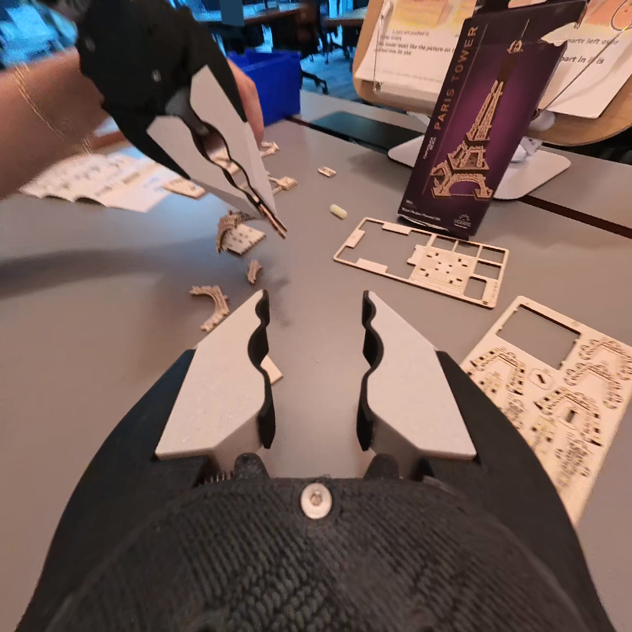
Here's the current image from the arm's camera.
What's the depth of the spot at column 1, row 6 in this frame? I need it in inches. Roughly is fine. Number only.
132
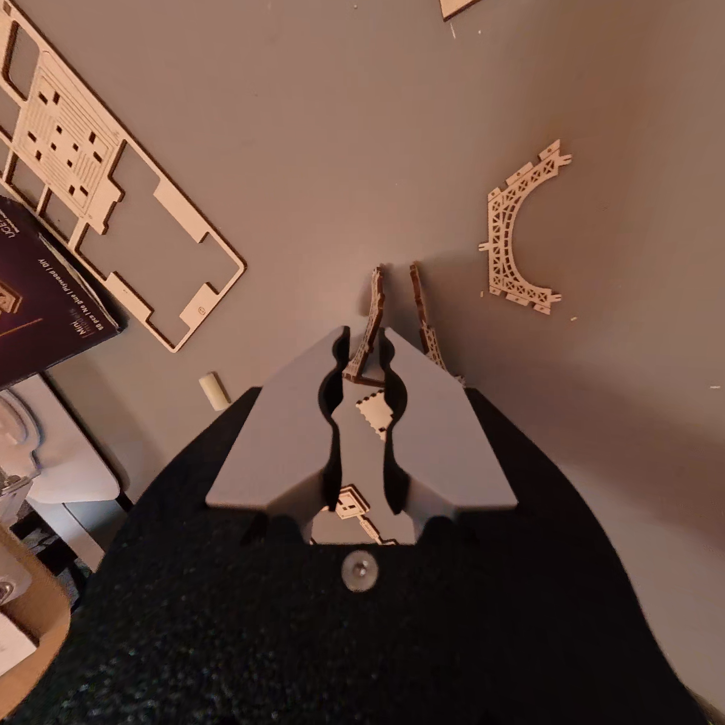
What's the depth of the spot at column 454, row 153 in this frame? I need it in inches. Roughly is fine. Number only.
5
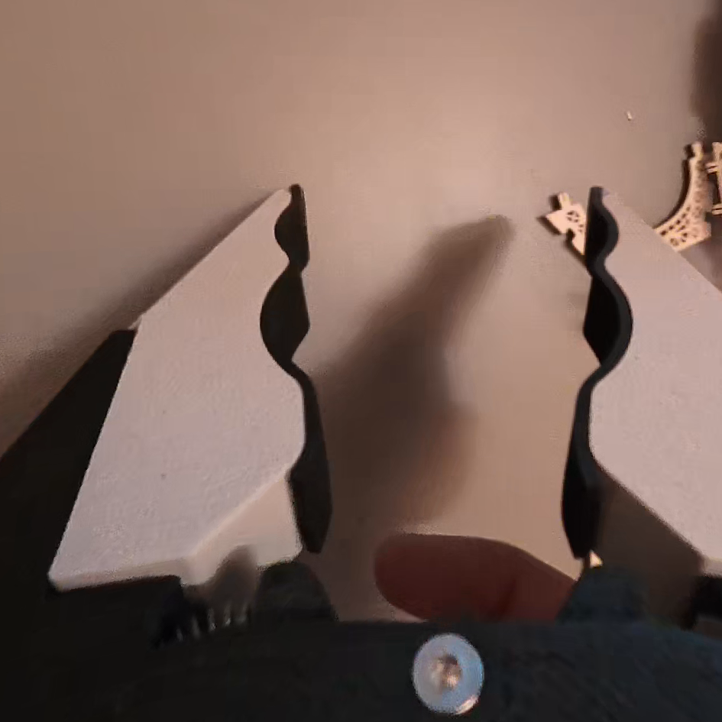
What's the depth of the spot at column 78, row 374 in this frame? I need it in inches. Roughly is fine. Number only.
4
